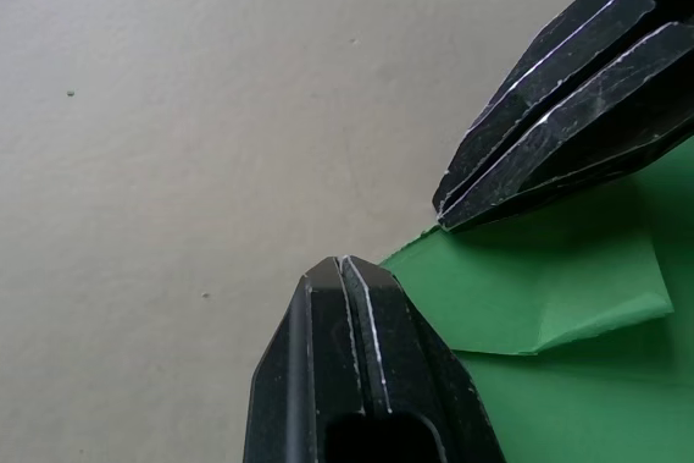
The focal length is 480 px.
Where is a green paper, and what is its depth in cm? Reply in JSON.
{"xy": [562, 274], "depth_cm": 10.1}
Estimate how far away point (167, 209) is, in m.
0.11
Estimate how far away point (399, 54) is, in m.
0.13
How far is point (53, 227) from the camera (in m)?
0.11
